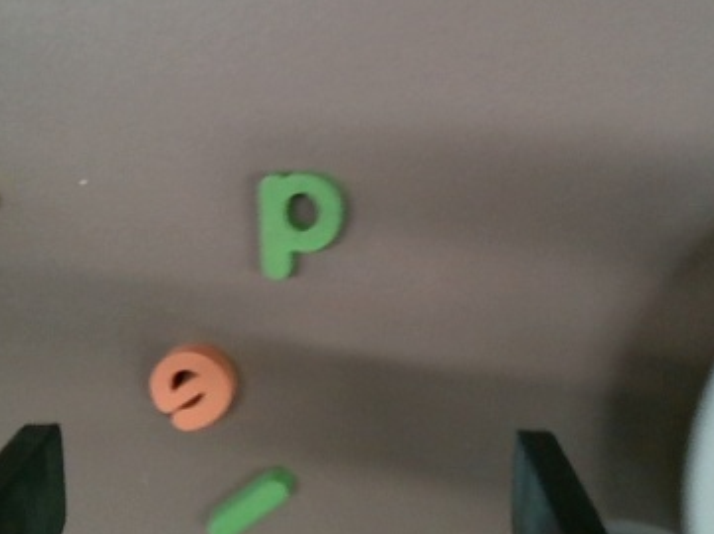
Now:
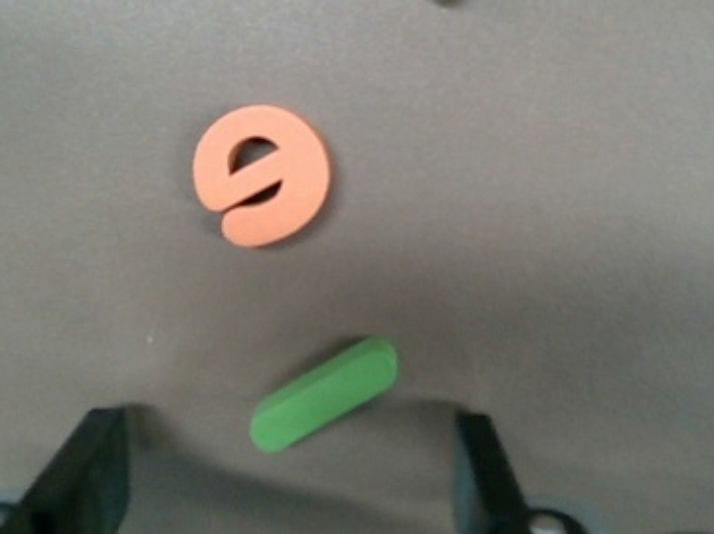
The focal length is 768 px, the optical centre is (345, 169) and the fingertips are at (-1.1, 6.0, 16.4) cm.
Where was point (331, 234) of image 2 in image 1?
[240, 413]
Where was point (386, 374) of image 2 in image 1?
[287, 490]
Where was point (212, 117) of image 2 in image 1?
[158, 355]
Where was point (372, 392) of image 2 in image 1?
[281, 501]
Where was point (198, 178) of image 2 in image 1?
[153, 396]
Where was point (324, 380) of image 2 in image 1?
[250, 496]
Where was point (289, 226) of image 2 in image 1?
[211, 419]
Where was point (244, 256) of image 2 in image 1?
[186, 435]
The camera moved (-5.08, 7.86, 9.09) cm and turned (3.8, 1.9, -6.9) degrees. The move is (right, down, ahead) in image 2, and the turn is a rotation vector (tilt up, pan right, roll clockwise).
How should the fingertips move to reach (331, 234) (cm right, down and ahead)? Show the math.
Match in image 1: (240, 413)
Lens distortion: small
Without the rotation = (240, 413) rotated by (-3.8, -1.9, 6.9) degrees = (179, 455)
Disparity in y = 455 - 234 = 221 px
Pixels from centre = 455 - 169 = 286 px
Depth = (focal length × move down - pixels from centre × move ahead) / disparity = (768 × 7.86 - 286 × 9.09) / 221 = (6036.48 - 2599.74) / 221 = 3436.74 / 221 = 15.6 cm
Right of the camera = (x - centre x) × depth / focal length = (331 - 345) × 15.6 / 768 = -0.3 cm
Down from the camera = (y - centre y) × depth / focal length = (234 - 169) × 15.6 / 768 = 1.3 cm
Offset = (right, down, depth) - fingertips = (-0.3, 1.3, 15.6) - (-1.1, 6.0, 16.4) = (0.8, -4.7, -0.8) cm
Between the fingers? no
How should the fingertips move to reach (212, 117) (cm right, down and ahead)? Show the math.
Match in image 1: (158, 355)
Lens distortion: small
Without the rotation = (158, 355) rotated by (-3.8, -1.9, 6.9) degrees = (103, 386)
Disparity in y = 386 - 117 = 269 px
Pixels from centre = 386 - 169 = 217 px
Depth = (focal length × move down - pixels from centre × move ahead) / disparity = (768 × 7.86 - 217 × 9.09) / 269 = (6036.48 - 1972.53) / 269 = 4063.95 / 269 = 15.1 cm
Right of the camera = (x - centre x) × depth / focal length = (212 - 345) × 15.1 / 768 = -2.6 cm
Down from the camera = (y - centre y) × depth / focal length = (117 - 169) × 15.1 / 768 = -1.0 cm
Offset = (right, down, depth) - fingertips = (-2.6, -1.0, 15.1) - (-1.1, 6.0, 16.4) = (-1.5, -7.0, -1.3) cm
Between the fingers? no
